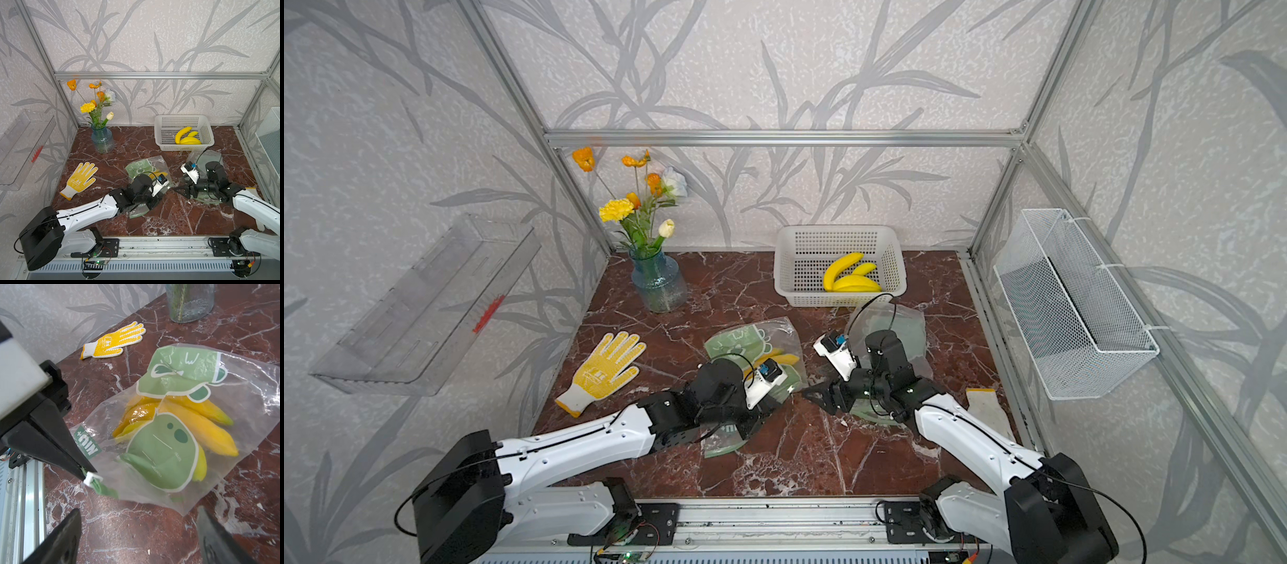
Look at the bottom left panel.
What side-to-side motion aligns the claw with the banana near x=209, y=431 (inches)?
right: 3 inches
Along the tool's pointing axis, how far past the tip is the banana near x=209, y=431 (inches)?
about 4 inches
